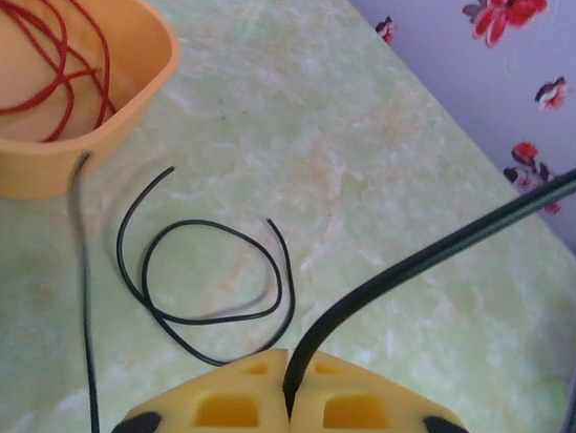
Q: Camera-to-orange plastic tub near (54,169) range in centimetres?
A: Its depth is about 21.1 cm.
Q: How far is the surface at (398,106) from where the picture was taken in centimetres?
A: Maybe 52.9 cm.
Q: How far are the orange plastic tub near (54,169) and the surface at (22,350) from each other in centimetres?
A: About 9.2 cm apart.
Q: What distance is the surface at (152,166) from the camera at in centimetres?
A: The camera is 29.7 cm from the surface at (152,166).
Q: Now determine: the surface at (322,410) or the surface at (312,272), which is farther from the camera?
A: The surface at (312,272) is further away.
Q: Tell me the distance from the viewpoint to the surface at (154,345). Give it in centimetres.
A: Maybe 23.5 cm.
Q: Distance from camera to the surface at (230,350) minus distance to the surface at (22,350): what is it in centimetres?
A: 5.3 cm behind.
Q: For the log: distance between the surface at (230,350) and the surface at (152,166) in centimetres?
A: Somewhere around 14.1 cm.
